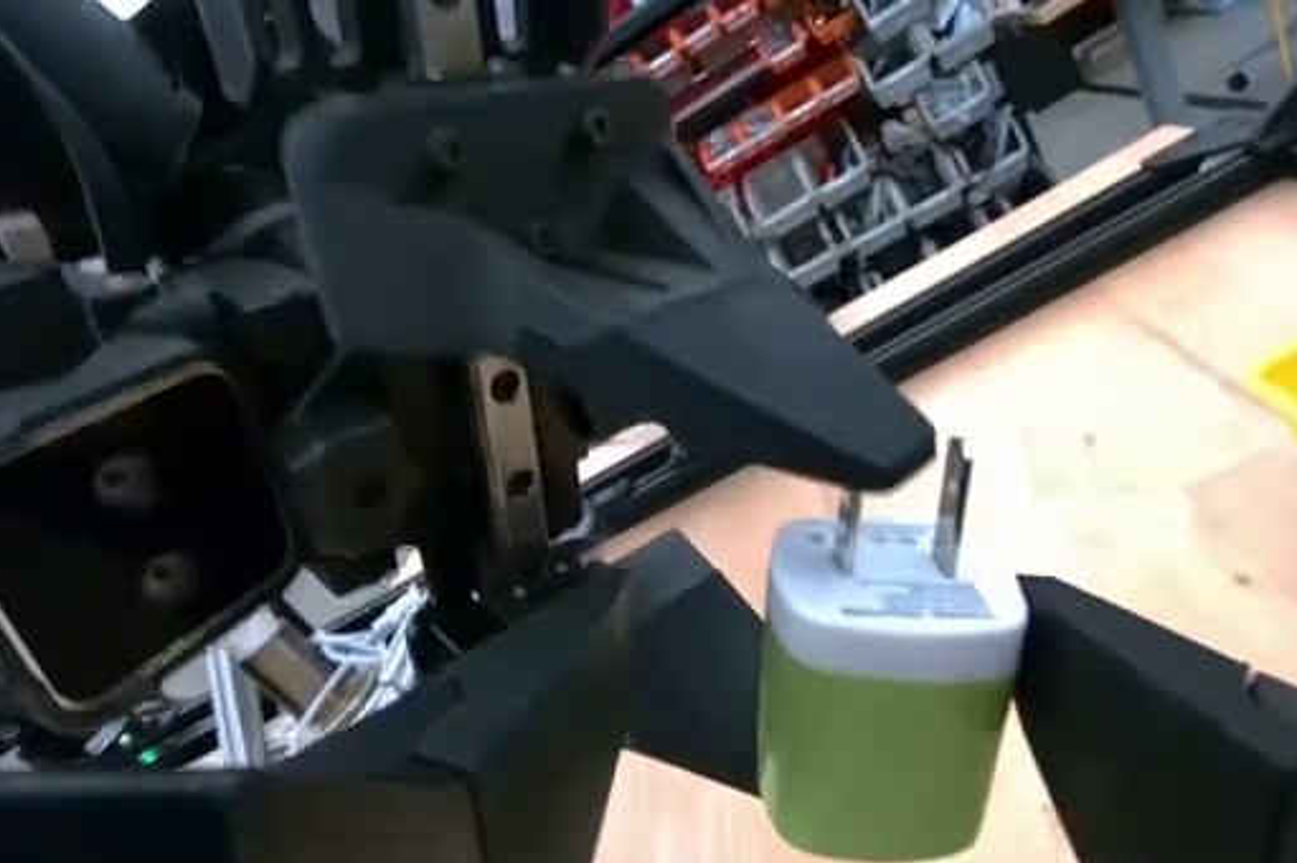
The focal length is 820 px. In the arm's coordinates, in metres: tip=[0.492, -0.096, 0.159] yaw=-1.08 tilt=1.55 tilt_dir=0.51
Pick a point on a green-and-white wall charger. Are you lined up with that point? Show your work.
Green-and-white wall charger: pixel (889, 691)
Where the gripper would land, going straight down: (814, 600)
Error right in the image ≈ 0.006 m
Error up in the image ≈ -0.020 m
Image right, in the arm's axes = (cos(yaw), sin(yaw)) = (cos(-1.08), sin(-1.08)) = (0.471, -0.882)
Image up, in the arm's axes = (-sin(yaw), cos(yaw)) = (0.882, 0.471)
Move = error right · image right + error up · image up = 0.006 · (0.471, -0.882) + (-0.020) · (0.882, 0.471) = (-0.015, -0.015) m
New position = tip + move = (0.492, -0.096) + (-0.015, -0.015) = (0.477, -0.111) m
Length of the move = √((-0.015)² + (-0.015)²) = 0.021 m
Lined up (within 0.02 m)? 0.021 ≥ 0.02, so no
